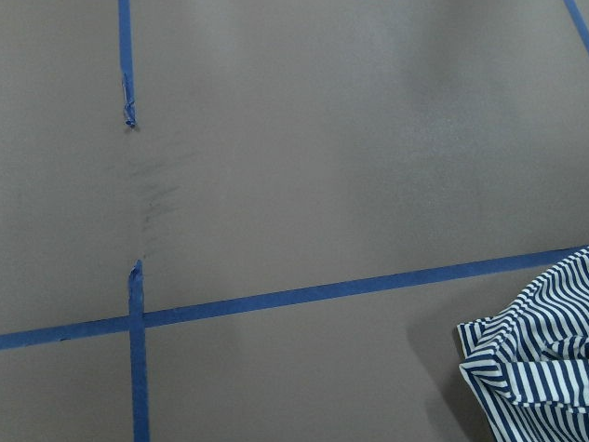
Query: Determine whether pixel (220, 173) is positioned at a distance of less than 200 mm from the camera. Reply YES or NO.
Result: NO
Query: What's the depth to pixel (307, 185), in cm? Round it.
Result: Close to 33 cm.
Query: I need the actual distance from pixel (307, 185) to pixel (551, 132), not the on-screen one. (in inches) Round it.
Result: ~8 in
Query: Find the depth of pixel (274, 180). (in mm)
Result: 329 mm.
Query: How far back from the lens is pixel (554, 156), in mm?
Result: Estimated at 342 mm.
